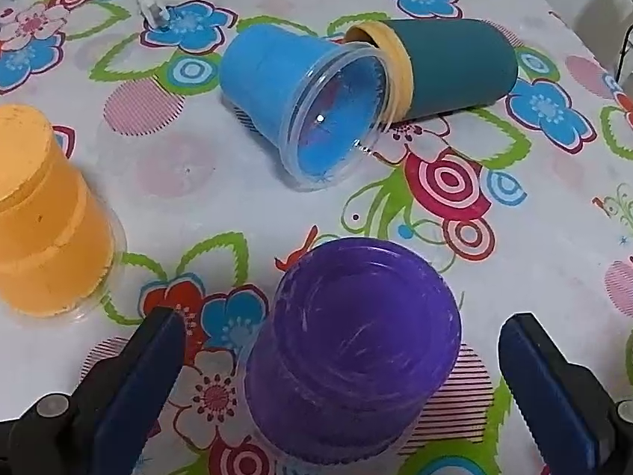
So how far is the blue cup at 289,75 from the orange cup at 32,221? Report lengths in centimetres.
13 centimetres
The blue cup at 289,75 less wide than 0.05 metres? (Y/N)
N
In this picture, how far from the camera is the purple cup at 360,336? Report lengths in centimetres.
11 centimetres
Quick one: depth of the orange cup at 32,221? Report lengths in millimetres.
140 millimetres
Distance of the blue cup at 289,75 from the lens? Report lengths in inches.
8 inches
